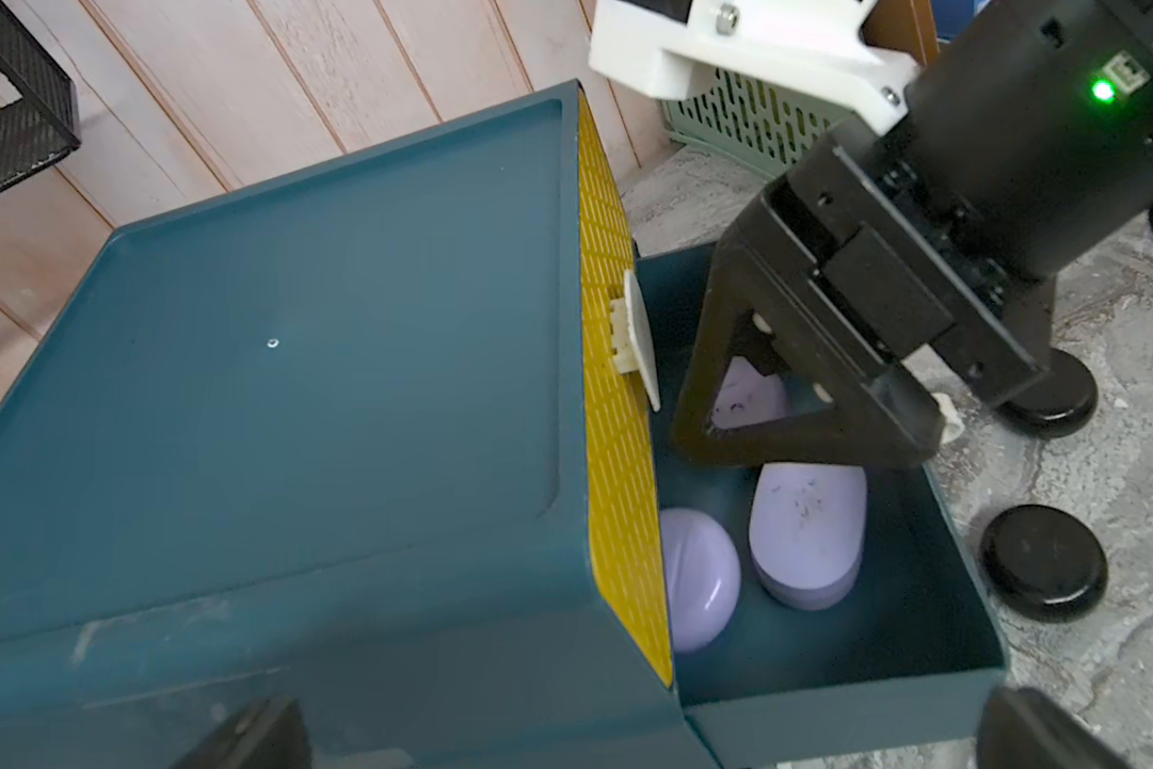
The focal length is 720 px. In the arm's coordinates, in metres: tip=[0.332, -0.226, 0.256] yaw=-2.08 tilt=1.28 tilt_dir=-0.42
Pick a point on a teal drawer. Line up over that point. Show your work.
Teal drawer: pixel (883, 685)
Where the gripper would land: (682, 765)
Error right in the picture ~ 0.034 m
Error up in the picture ~ 0.038 m
Picture right, in the arm's axes = (cos(yaw), sin(yaw)) = (cos(-2.08), sin(-2.08)) = (-0.487, -0.873)
Picture up, in the arm's axes = (-sin(yaw), cos(yaw)) = (0.873, -0.487)
Move = error right * picture right + error up * picture up = 0.034 * (-0.487, -0.873) + 0.038 * (0.873, -0.487) = (0.017, -0.048) m
New position = tip + move = (0.332, -0.226) + (0.017, -0.048) = (0.349, -0.274) m
Length of the move = sqrt(0.017**2 + (-0.048)**2) = 0.051 m
Lined up before moving (within 0.02 m)? 0.051 >= 0.02, so no
